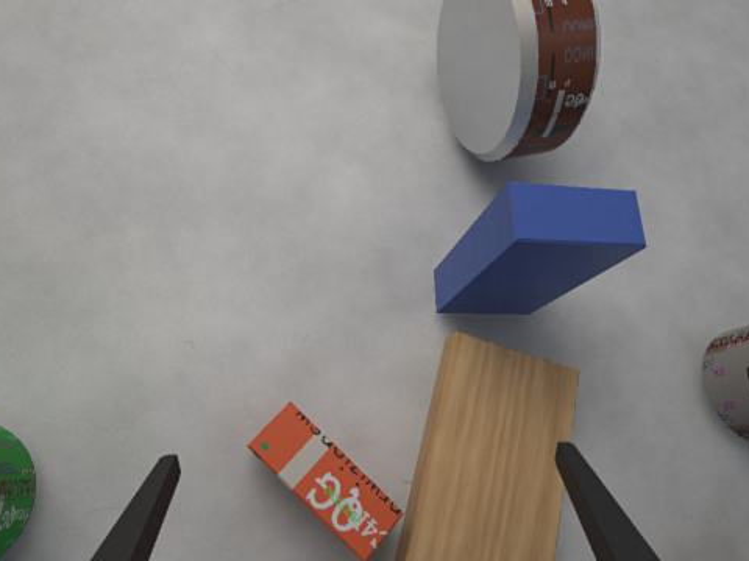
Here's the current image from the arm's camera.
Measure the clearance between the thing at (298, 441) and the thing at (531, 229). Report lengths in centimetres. ~7.4 cm
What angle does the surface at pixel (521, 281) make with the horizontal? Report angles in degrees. ~90 degrees
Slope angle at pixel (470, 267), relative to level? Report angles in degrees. ~90 degrees
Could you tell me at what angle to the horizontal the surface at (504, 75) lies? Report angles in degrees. ~90 degrees
